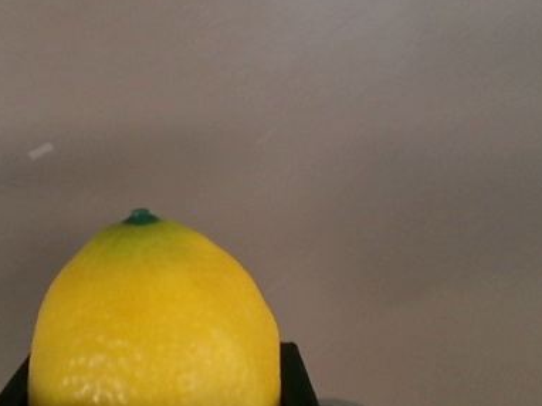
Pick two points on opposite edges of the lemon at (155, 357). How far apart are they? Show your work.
Actual size: about 5.5 cm
Edge pixels: (30, 357), (278, 357)
Size in pixels = 278 - 30 = 248 px
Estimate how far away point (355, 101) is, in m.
0.286
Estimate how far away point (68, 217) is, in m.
0.296
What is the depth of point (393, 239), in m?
0.298
